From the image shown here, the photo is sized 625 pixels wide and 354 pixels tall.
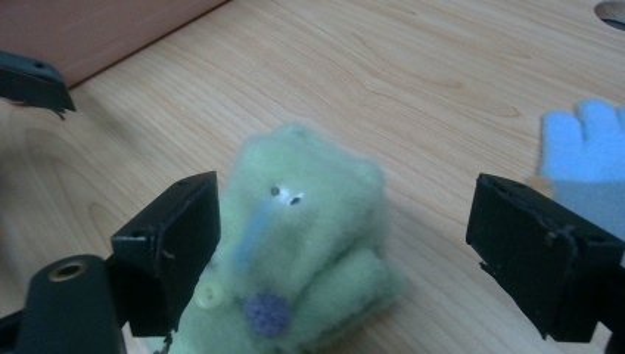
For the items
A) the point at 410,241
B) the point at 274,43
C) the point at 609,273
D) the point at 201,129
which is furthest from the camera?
the point at 274,43

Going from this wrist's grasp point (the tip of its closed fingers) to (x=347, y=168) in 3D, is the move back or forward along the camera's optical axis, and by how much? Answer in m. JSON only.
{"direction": "forward", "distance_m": 0.018}

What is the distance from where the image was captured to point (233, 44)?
0.260m

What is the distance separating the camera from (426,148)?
0.197 m

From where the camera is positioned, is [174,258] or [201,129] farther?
[201,129]

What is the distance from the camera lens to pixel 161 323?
0.070 m

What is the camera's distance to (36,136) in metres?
0.212

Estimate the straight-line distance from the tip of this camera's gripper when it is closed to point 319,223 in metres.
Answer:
0.014

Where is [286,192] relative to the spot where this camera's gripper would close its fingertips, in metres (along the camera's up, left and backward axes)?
(0.002, 0.019, -0.014)

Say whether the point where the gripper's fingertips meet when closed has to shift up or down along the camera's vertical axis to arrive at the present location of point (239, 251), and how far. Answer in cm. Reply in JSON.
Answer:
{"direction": "down", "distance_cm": 2.0}

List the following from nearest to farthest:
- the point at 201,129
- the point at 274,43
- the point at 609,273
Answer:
1. the point at 609,273
2. the point at 201,129
3. the point at 274,43

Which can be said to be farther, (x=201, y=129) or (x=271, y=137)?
(x=201, y=129)

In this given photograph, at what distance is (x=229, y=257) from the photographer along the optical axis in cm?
11.7

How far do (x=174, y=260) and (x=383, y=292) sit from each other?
9.6cm

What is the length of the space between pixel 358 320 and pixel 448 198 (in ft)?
0.275

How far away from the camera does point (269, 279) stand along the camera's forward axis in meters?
0.118

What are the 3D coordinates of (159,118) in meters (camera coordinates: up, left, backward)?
(0.040, 0.103, -0.217)

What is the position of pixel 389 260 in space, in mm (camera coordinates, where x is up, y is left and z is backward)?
(-41, -39, -160)

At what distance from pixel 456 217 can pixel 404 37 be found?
16.1 cm

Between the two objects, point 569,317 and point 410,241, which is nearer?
point 569,317

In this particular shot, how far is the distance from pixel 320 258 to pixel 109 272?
0.241 ft

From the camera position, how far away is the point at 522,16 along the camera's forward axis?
10.61 inches

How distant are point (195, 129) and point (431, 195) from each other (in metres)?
0.153

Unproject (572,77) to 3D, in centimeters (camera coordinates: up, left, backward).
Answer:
(7.2, -18.7, -22.7)

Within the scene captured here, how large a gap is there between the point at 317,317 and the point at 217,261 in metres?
0.044

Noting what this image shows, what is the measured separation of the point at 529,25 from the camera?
262 millimetres

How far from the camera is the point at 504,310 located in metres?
0.146
